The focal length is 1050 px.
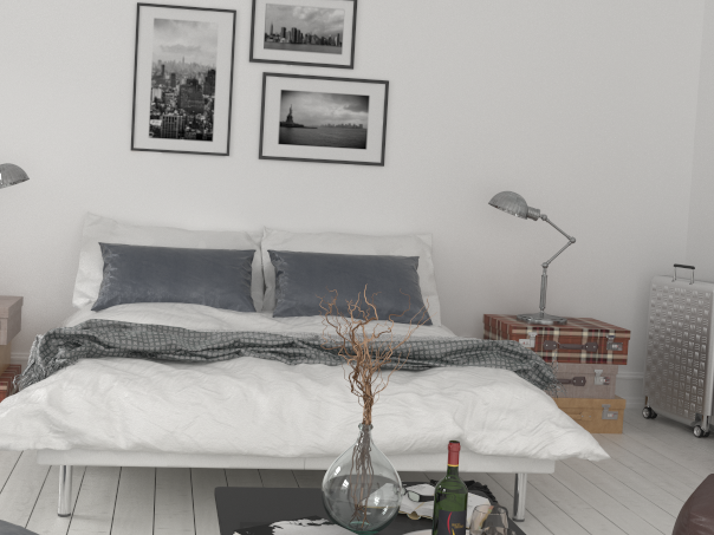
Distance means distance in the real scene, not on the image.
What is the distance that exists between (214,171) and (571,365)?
221 cm

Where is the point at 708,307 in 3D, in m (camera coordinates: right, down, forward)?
(1.84, 0.21, 5.60)

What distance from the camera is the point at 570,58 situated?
20.2 ft

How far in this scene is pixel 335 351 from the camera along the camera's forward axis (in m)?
4.19

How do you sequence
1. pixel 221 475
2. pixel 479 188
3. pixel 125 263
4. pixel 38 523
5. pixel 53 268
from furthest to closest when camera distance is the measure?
pixel 479 188, pixel 53 268, pixel 125 263, pixel 221 475, pixel 38 523

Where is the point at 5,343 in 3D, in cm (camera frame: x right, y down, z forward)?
(-171, 37, 502)

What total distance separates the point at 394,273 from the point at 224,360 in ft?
5.37

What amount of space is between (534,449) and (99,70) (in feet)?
10.9

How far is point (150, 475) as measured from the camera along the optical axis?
427 centimetres

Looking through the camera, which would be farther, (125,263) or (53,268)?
(53,268)

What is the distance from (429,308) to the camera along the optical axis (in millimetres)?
5689

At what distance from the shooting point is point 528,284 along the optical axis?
20.4ft

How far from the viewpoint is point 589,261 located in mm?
6282

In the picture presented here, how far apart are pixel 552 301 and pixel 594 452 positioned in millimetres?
2591

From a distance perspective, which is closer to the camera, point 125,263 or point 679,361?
point 125,263

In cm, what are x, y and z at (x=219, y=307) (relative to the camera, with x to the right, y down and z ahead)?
(-69, 20, 522)

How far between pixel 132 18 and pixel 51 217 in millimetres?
1188

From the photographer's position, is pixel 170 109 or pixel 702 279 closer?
pixel 170 109

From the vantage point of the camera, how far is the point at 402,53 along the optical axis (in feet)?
19.6

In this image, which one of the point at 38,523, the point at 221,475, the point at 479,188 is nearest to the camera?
the point at 38,523

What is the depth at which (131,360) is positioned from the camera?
390 cm

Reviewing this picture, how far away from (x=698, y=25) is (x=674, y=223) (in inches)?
46.5

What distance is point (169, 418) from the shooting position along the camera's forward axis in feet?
11.7
